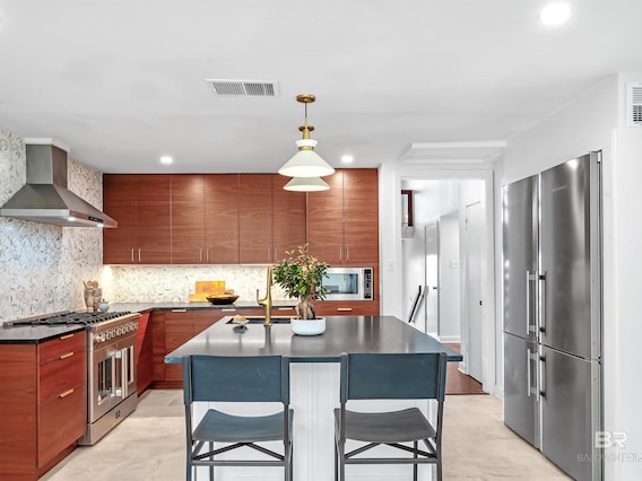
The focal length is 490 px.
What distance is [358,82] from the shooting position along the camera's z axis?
9.70 ft

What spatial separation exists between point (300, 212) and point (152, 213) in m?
1.77

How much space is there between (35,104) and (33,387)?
1.88m

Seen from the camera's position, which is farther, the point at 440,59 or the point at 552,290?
the point at 552,290

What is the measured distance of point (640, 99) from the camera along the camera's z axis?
2926 mm

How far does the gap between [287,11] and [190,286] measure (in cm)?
455

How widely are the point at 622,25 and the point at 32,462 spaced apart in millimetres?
4074

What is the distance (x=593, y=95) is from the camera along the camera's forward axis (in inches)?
125

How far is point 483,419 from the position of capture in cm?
437

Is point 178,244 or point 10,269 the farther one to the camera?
point 178,244

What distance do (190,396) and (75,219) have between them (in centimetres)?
267

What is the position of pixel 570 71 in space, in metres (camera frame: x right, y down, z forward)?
(1.43, -0.97, 2.85)

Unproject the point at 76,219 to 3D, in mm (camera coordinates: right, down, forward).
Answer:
(-2078, -178, 4116)

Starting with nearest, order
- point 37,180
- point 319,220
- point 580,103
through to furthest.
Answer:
point 580,103
point 37,180
point 319,220

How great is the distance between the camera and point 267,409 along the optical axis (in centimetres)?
272

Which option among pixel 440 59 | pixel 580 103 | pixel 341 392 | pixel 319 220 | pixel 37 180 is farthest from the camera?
pixel 319 220

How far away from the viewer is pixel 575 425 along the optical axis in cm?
316

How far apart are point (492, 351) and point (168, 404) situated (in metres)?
3.35

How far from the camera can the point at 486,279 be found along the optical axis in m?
5.21

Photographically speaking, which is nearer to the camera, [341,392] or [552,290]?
[341,392]

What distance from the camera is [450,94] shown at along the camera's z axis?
10.5 ft

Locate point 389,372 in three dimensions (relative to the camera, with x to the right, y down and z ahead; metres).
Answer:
(0.29, 0.57, 2.13)

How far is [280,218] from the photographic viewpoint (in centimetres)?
583
